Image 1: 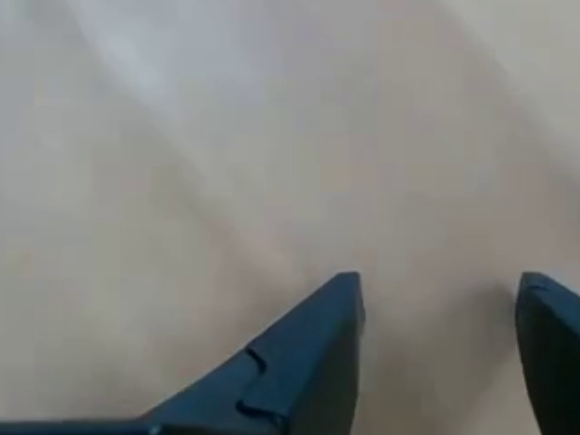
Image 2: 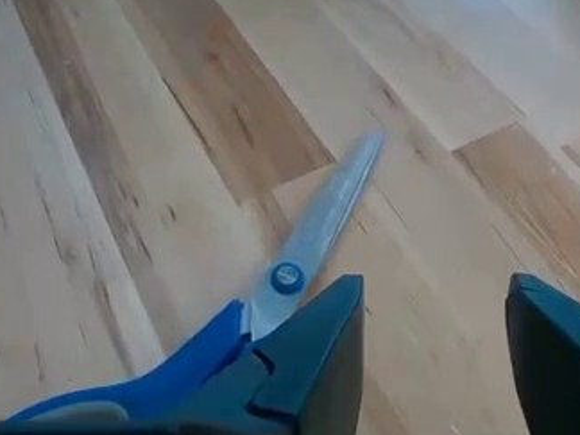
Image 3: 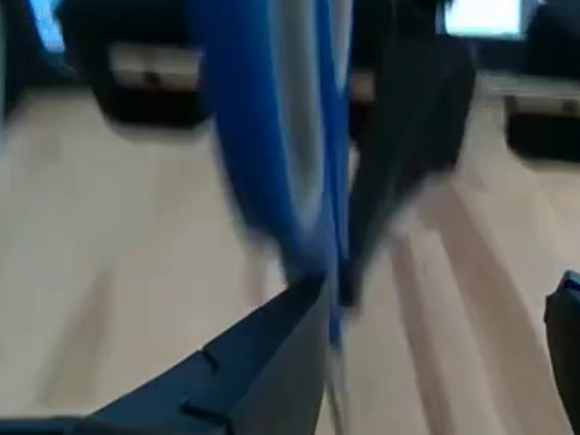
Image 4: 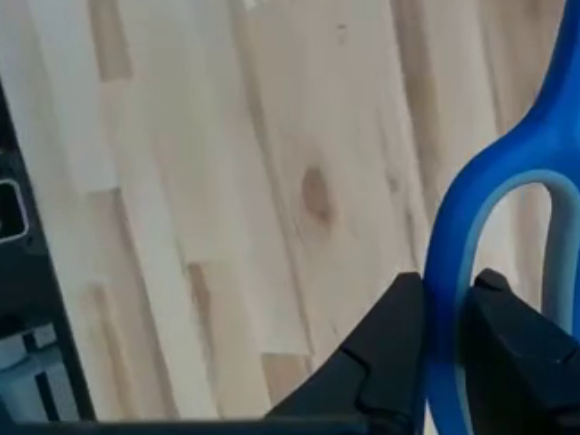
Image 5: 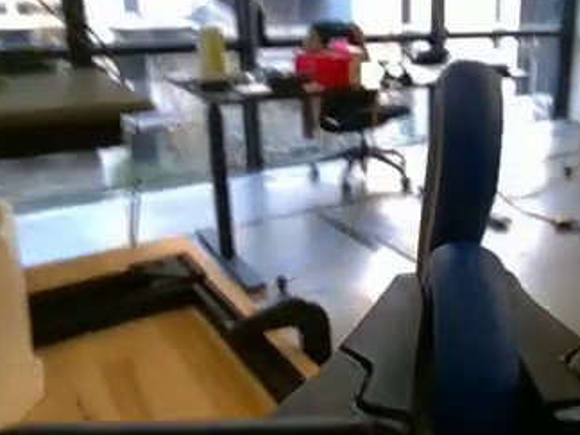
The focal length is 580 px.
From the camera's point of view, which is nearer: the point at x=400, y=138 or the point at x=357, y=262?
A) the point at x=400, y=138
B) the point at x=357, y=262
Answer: B
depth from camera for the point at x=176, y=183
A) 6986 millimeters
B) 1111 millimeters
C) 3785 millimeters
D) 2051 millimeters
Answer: C
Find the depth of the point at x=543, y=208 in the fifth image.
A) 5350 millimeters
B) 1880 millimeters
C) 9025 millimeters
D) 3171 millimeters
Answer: D
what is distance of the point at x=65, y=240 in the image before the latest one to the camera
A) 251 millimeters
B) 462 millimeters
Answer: B
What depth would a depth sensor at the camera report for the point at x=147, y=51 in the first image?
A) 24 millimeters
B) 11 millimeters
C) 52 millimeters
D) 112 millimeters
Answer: D
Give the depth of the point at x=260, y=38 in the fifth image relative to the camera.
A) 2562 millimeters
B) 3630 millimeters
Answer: B
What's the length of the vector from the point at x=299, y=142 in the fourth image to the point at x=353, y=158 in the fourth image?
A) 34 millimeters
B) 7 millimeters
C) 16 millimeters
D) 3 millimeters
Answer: A
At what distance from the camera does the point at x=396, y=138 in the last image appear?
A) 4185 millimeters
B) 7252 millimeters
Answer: A
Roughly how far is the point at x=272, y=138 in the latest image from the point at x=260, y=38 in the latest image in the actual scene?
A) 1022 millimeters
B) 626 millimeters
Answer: B
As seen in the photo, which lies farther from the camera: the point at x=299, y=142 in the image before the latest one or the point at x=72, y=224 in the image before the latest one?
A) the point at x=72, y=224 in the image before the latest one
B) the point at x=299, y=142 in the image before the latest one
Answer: A
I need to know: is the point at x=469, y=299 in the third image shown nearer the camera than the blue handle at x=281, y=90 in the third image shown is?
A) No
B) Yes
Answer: A
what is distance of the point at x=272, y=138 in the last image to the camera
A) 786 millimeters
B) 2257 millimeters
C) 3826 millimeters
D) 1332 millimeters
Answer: C
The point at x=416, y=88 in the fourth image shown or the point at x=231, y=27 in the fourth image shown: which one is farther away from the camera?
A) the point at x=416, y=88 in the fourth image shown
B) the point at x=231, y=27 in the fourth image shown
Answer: B
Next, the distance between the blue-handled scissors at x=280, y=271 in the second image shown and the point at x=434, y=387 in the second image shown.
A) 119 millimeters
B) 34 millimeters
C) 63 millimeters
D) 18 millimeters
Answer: C
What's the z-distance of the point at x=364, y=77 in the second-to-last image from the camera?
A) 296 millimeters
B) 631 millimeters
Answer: A
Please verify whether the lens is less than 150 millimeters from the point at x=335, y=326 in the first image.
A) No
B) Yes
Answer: B
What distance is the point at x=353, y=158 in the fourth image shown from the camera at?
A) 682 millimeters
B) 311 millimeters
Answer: B
